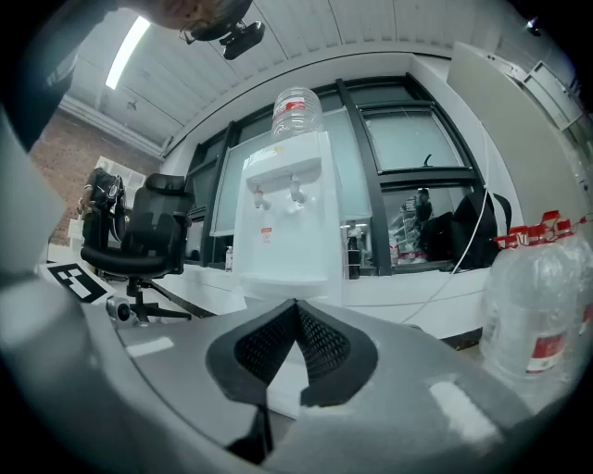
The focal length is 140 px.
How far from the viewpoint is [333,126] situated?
1.133m

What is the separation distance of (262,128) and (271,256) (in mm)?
1952

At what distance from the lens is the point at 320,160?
0.324 metres

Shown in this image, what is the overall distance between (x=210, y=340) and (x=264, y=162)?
16.90 inches

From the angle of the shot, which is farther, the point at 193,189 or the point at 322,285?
the point at 193,189

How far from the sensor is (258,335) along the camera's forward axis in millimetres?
62

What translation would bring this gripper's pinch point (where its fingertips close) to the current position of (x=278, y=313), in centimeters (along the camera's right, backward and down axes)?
(-0.4, 2.6, -0.3)

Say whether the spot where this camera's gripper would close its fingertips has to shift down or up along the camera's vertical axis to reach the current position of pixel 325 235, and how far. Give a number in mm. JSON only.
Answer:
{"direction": "up", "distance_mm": 50}

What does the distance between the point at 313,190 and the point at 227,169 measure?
1.699 metres

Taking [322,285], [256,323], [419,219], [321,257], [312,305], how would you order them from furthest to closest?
[419,219] > [321,257] > [322,285] > [312,305] > [256,323]

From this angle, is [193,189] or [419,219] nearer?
[419,219]

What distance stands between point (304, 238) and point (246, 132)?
2.142m

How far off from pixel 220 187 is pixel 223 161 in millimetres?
397

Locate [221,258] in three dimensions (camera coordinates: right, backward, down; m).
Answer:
(-0.830, -1.442, 0.276)

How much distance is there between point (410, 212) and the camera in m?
0.812

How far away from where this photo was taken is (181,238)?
68.9 cm

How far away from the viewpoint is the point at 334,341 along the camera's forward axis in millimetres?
60

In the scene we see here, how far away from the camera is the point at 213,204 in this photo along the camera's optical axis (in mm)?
1505

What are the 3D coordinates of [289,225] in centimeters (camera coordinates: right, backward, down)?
(-1.8, -35.6, -2.2)

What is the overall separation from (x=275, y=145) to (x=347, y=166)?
0.837 m

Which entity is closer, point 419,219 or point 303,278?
point 303,278

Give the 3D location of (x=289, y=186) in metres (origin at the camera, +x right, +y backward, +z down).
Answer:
(-0.019, -0.377, -0.132)

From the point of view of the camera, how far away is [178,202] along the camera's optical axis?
92.3 centimetres

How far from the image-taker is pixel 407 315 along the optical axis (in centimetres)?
45.6

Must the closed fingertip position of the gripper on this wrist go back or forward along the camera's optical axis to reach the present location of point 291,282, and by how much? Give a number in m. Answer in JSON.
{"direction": "forward", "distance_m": 0.162}

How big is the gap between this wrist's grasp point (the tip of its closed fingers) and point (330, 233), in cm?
20.0

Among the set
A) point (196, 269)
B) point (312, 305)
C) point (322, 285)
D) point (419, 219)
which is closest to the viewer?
point (312, 305)
